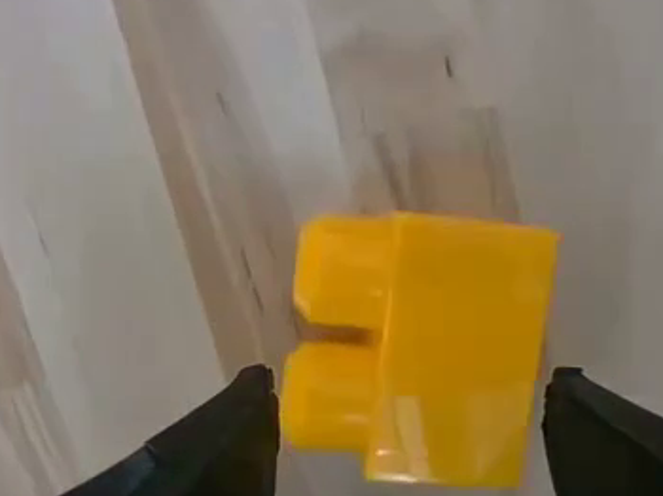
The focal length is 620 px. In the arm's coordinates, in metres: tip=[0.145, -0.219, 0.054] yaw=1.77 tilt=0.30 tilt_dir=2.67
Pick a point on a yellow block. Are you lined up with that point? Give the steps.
Yellow block: pixel (421, 347)
Spot straight below the gripper: (380, 358)
Offset right in the image ≈ 0.010 m
Offset up in the image ≈ 0.003 m
Image right, in the arm's axes = (cos(yaw), sin(yaw)) = (cos(1.77), sin(1.77)) = (-0.198, 0.980)
Image up, in the arm's axes = (-sin(yaw), cos(yaw)) = (-0.980, -0.198)
Move = offset right × image right + offset up × image up = 0.010 × (-0.198, 0.980) + 0.003 × (-0.980, -0.198) = (-0.005, 0.009) m
Target = tip + move = (0.145, -0.219) + (-0.005, 0.009) = (0.140, -0.210) m
Length of the move = √((-0.005)² + 0.009²) = 0.010 m
Lined up (within 0.02 m)? 0.010 < 0.02, so yes
